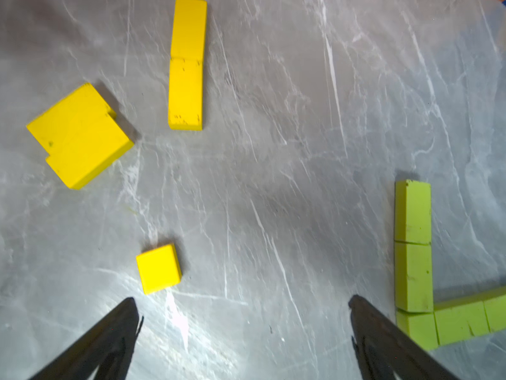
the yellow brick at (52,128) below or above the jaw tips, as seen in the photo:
Above
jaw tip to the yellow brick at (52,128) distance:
8in
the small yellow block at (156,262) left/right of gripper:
Left
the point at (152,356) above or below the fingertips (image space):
Below
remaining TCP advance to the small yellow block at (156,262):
3in
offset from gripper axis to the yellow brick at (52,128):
Left by 6in, up by 2in
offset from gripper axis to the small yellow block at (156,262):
Left by 3in, down by 2in
